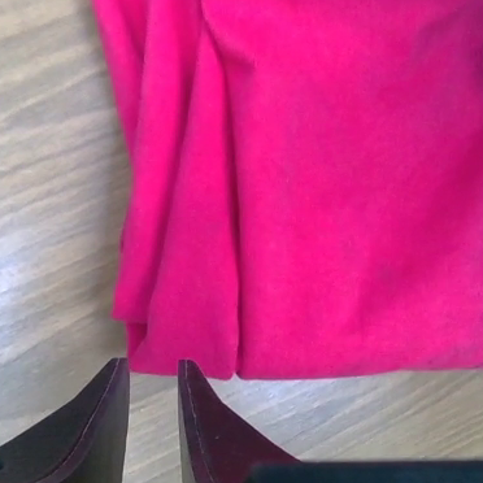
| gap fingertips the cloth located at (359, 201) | 104 mm. |
